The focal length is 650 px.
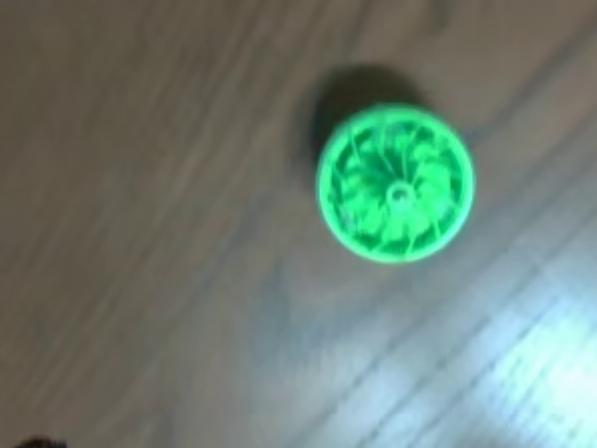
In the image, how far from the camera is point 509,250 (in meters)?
0.241

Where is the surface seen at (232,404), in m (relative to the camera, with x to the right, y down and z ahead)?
(-0.026, 0.073, 0.262)

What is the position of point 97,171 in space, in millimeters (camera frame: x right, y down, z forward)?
(-70, -18, 241)

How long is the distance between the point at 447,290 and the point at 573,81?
0.089m

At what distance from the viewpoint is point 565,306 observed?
0.246m

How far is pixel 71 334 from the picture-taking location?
257 mm

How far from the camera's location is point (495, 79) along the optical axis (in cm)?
22.6

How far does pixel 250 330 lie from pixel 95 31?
11.8 centimetres

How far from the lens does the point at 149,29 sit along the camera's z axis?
8.99 inches

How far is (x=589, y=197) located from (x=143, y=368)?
7.22 inches

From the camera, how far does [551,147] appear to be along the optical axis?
0.231 meters

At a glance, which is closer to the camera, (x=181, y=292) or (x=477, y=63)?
(x=477, y=63)

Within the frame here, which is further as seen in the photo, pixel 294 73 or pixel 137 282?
pixel 137 282

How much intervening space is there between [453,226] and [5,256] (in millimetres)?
163

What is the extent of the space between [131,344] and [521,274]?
153mm

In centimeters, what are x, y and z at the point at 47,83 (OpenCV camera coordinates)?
(-8.4, -4.7, 23.4)

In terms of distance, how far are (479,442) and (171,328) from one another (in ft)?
0.440

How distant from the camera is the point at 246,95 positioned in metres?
0.232

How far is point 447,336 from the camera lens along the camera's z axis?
251mm

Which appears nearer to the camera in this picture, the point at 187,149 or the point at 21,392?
the point at 187,149

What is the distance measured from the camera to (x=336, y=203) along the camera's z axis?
0.707 feet
